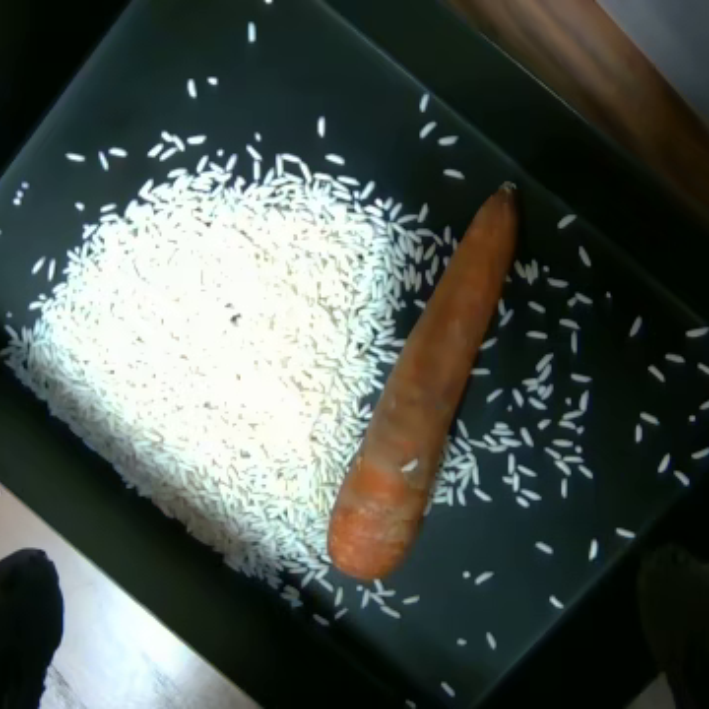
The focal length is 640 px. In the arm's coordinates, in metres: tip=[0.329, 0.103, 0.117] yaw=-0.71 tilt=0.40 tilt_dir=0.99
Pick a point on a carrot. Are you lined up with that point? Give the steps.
Carrot: pixel (386, 489)
Where the gripper would land: (361, 445)
Gap right in the picture ≈ 0.008 m
Gap up in the picture ≈ -0.012 m
Picture right, in the arm's axes = (cos(yaw), sin(yaw)) = (cos(-0.71), sin(-0.71)) = (0.758, -0.652)
Picture up, in the arm's axes = (-sin(yaw), cos(yaw)) = (0.652, 0.758)
Move = gap right × picture right + gap up × picture up = 0.008 × (0.758, -0.652) + (-0.012) × (0.652, 0.758) = (-0.002, -0.014) m
Target = tip + move = (0.329, 0.103) + (-0.002, -0.014) = (0.327, 0.089) m
Length of the move = √((-0.002)² + (-0.014)²) = 0.014 m
Lined up (within 0.02 m)? 0.014 < 0.02, so yes
